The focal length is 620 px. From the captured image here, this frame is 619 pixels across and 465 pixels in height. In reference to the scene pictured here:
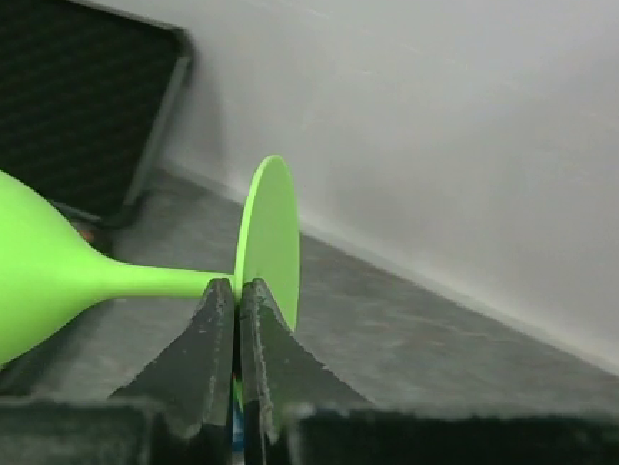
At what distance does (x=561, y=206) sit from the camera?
59.8 centimetres

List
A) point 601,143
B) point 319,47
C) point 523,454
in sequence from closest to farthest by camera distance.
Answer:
1. point 523,454
2. point 601,143
3. point 319,47

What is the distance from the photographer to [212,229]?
0.683 metres

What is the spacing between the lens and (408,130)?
2.007 ft

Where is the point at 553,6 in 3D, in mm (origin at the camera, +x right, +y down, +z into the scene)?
(190, -177, 500)

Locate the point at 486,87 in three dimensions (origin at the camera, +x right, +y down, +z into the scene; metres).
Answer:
(0.154, -0.127, 0.559)

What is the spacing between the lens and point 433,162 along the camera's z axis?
62.2cm

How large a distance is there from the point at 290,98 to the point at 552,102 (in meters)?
0.247

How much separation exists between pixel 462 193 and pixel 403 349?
0.540 ft

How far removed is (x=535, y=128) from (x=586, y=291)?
0.184 meters

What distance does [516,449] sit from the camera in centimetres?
3.4

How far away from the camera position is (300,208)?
0.721 m

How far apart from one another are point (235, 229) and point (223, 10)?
9.19 inches

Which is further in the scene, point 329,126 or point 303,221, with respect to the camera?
point 303,221

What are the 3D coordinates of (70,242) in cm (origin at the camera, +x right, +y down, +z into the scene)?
(-7.2, 0.3, 17.9)

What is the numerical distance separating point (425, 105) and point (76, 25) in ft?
1.192

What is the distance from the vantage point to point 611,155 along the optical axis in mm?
552

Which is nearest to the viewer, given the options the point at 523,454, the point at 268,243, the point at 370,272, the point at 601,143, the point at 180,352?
the point at 523,454

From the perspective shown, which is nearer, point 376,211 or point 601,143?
point 601,143

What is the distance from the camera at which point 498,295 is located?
682mm

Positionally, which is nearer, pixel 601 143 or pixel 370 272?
pixel 601 143

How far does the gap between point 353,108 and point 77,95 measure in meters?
0.282

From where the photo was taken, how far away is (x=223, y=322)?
0.365 feet
